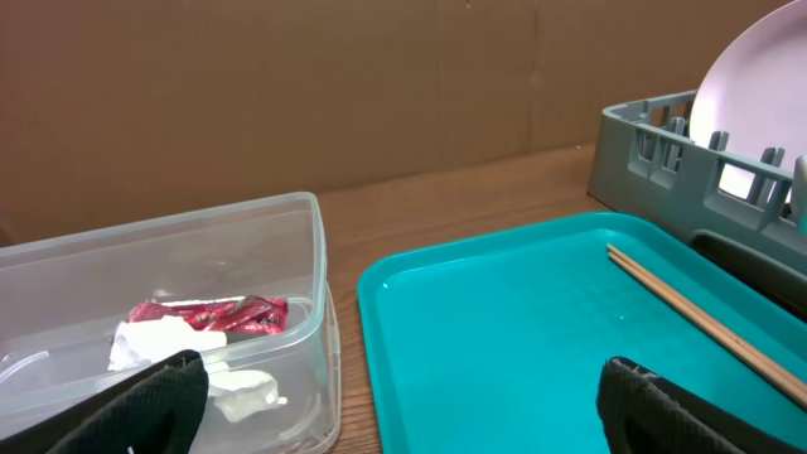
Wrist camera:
Depth-wise, along the approach, the small red crinkled wrapper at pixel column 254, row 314 lies in front of the fingers by 0.195 m.
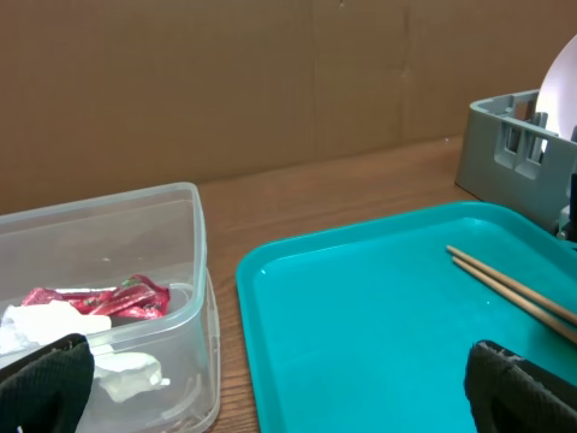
Depth-wise, along the approach, the small red crinkled wrapper lies in front of the fingers by 0.195 m.
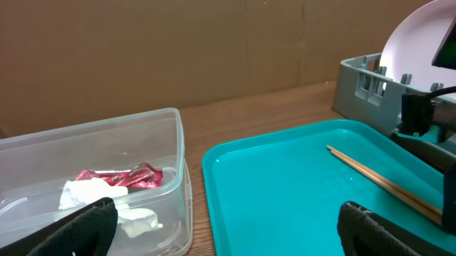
Depth-wise, along the approach, the small red crinkled wrapper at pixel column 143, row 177 lies in front of the fingers by 0.194 m.
